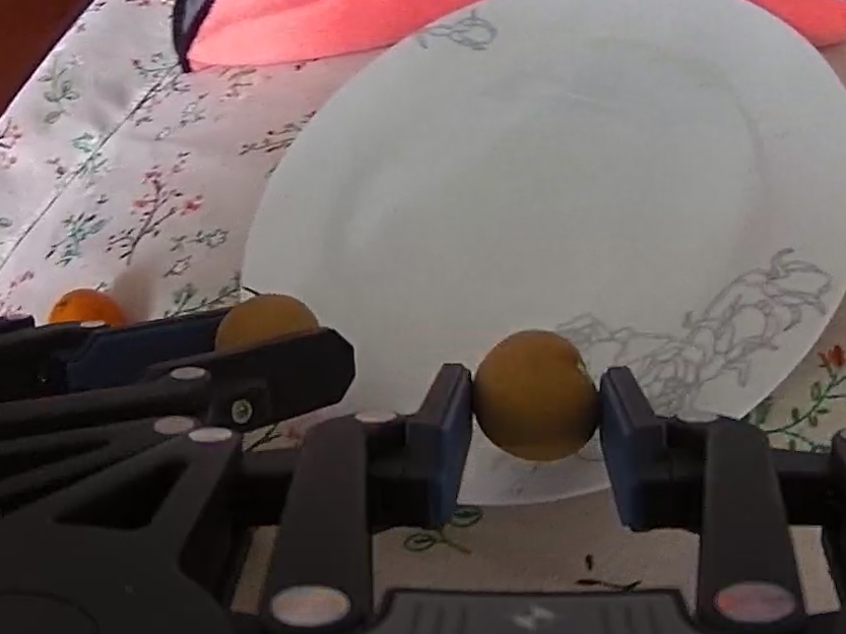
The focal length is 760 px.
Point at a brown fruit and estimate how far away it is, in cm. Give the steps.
Location: (532, 386)
Edge pixels: (505, 339), (562, 457)
Apparent size = √((562 - 505)² + (457 - 339)²) = 131 px
True size ≈ 2.5 cm
Distance from the camera = focal length · true size / apparent size = 760 · 2.5 / 131 = 14.5 cm
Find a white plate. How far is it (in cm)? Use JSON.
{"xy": [634, 167], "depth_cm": 23.9}
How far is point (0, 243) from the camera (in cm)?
33.8
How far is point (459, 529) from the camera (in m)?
0.18
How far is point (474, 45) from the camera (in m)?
0.29
